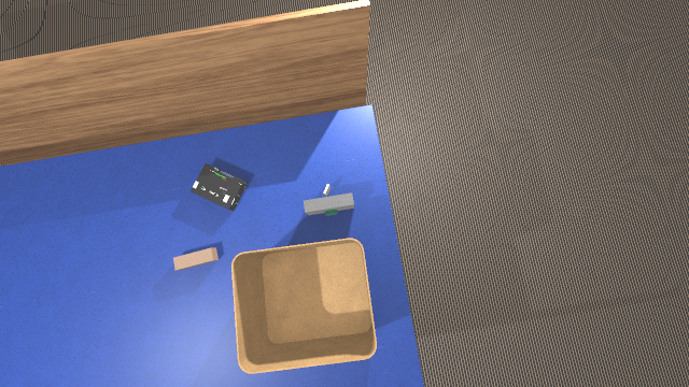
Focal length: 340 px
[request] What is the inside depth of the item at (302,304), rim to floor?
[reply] About 265 mm
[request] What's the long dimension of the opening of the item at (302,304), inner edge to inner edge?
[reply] About 335 mm
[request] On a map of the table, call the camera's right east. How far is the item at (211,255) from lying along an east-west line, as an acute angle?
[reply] About 14°
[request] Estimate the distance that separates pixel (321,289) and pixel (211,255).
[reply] About 374 mm
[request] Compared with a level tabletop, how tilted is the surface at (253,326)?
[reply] About 90°
